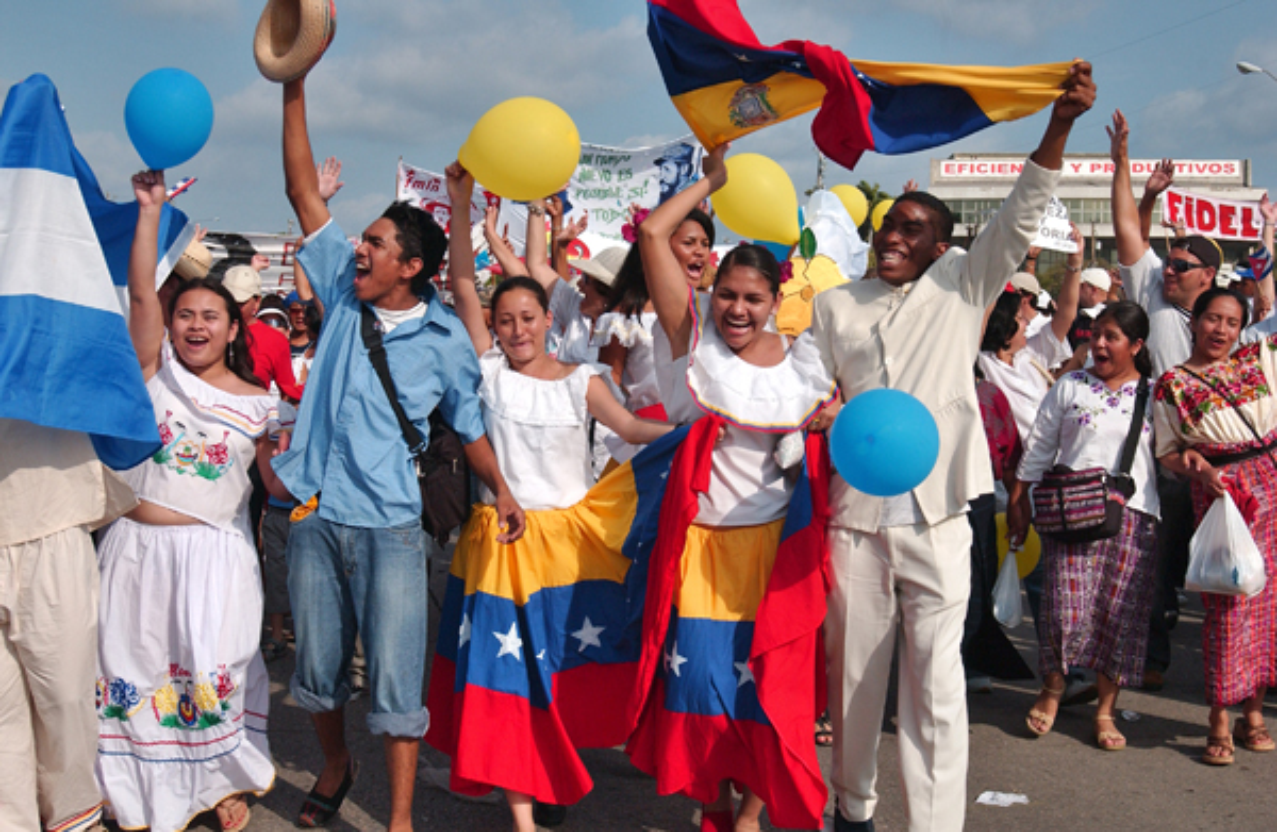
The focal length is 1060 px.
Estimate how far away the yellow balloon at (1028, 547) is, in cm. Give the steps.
Endpoints: (997, 513), (1025, 579)
True size ≈ 40.7 cm
Size in the image = √((1025 - 997)² + (579 - 513)²) = 72 px
Distance from the camera = focal length × true size / size in the image = 1060 × 40.7 / 72 = 599.2 cm
